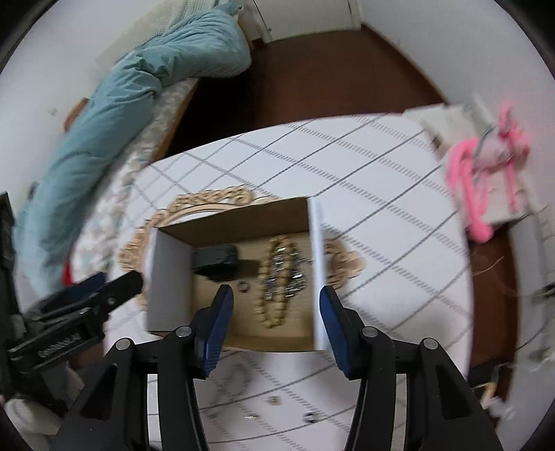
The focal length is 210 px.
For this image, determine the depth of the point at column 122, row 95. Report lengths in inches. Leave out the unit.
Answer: 13.8
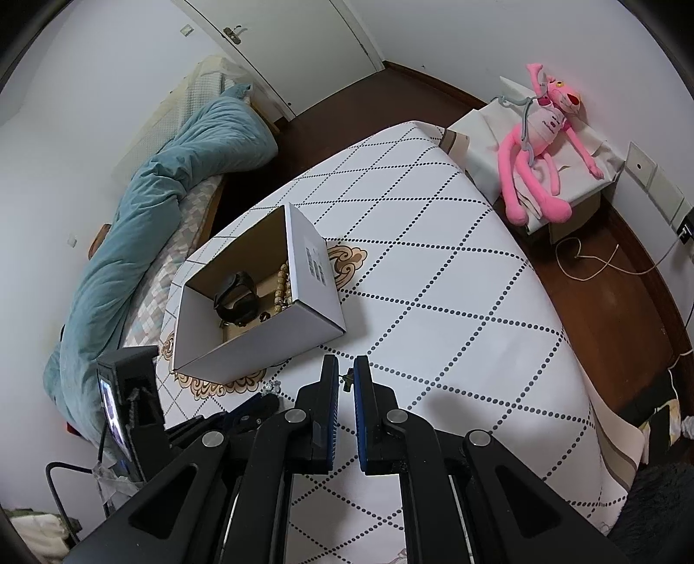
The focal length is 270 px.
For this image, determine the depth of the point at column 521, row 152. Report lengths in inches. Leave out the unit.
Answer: 18.6
